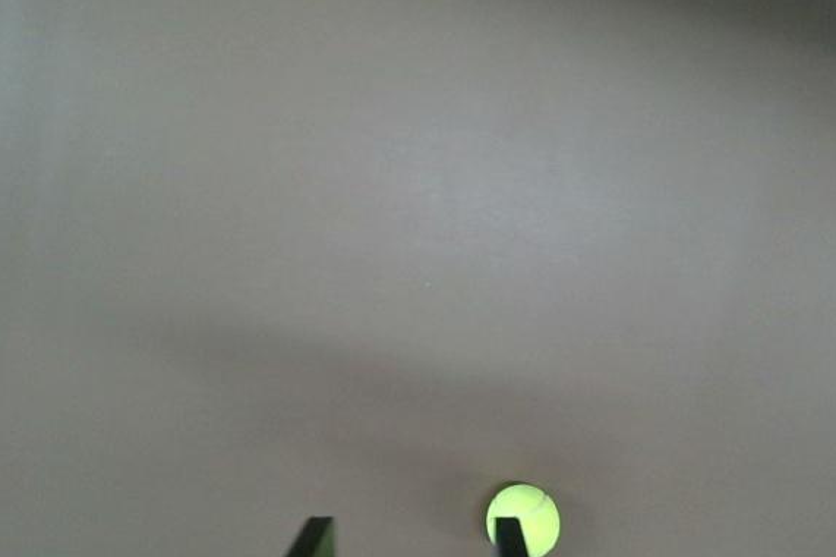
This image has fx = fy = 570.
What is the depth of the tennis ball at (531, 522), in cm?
53.9
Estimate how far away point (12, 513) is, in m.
0.531
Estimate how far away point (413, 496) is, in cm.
53.5
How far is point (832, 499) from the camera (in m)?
0.540
